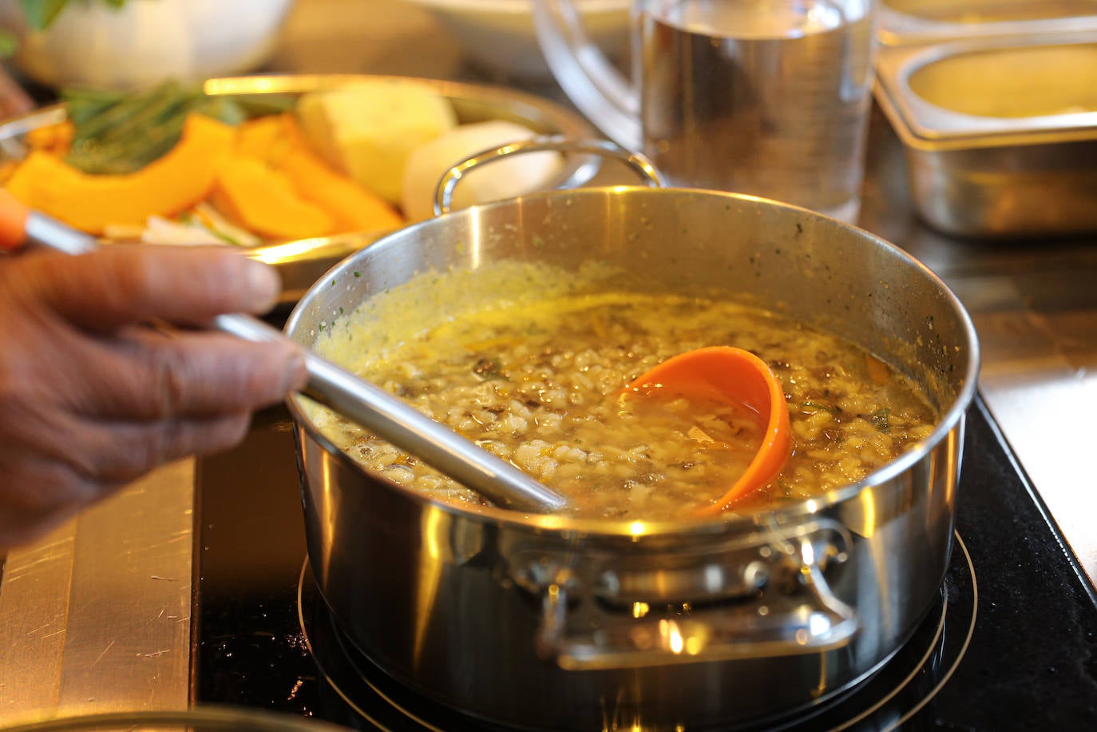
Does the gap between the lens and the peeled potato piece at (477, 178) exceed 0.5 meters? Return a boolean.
true
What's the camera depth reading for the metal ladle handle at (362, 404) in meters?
0.53 meters
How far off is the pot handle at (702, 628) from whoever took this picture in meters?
0.49 meters
